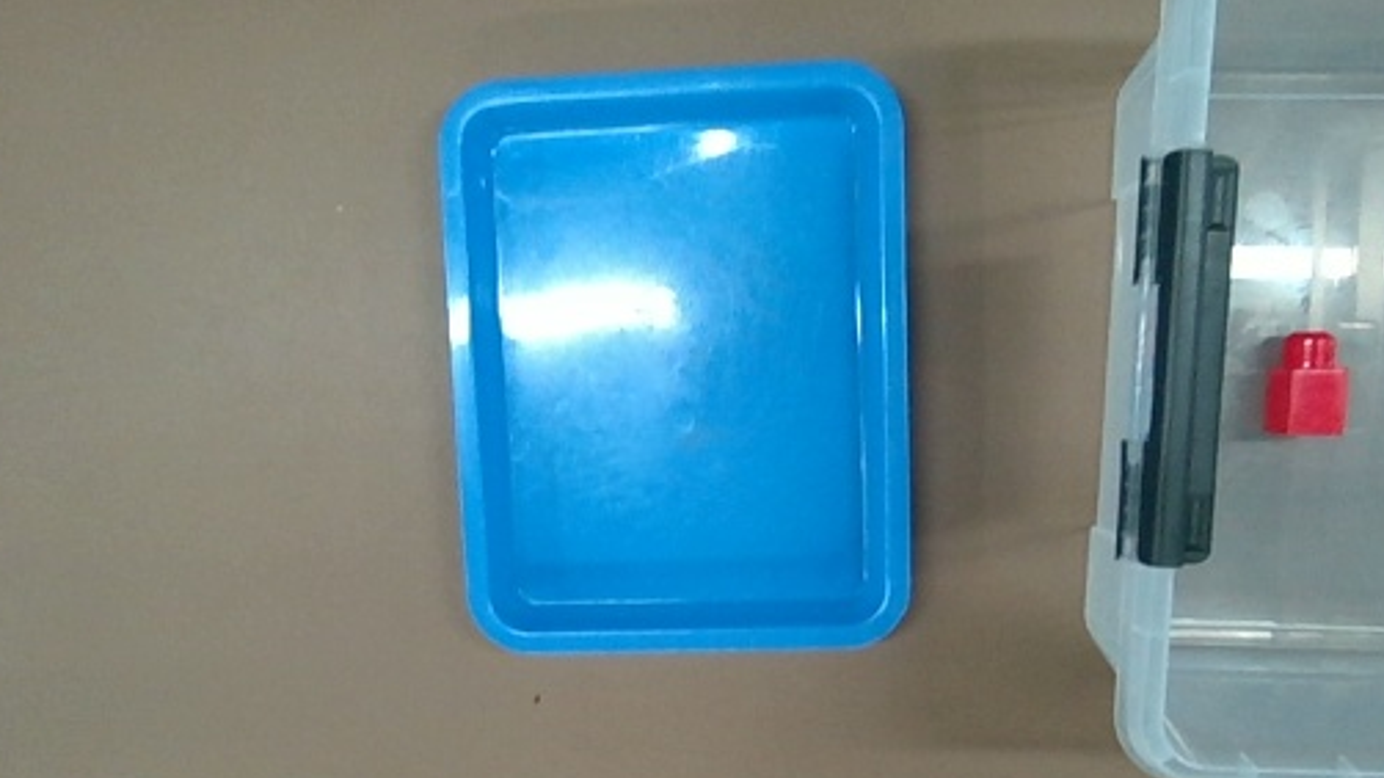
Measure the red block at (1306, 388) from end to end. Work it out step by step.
True size ≈ 5.7 cm
Edges: (1306, 332), (1306, 434)
Size in pixels = 434 - 332 = 102 px
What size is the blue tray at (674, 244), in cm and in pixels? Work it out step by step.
True size ≈ 32.5 cm
Edges: (670, 72), (681, 646)
Size in pixels = √((681 - 670)² + (646 - 72)²) = 574 px
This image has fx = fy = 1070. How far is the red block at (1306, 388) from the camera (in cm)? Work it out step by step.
Depth = focal length · true size / size in pixels = 1070 · 5.7 / 102 = 59.8 cm
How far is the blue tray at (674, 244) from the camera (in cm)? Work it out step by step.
Depth = focal length · true size / size in pixels = 1070 · 32.5 / 574 = 60.6 cm
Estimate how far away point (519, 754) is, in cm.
67.7
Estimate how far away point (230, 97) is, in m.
0.636
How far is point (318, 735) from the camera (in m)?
0.685
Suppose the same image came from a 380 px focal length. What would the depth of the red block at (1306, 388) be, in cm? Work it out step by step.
Depth = focal length · true size / size in pixels = 380 · 5.7 / 102 = 21.2 cm
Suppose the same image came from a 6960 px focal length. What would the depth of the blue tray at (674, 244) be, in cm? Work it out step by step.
Depth = focal length · true size / size in pixels = 6960 · 32.5 / 574 = 394.1 cm
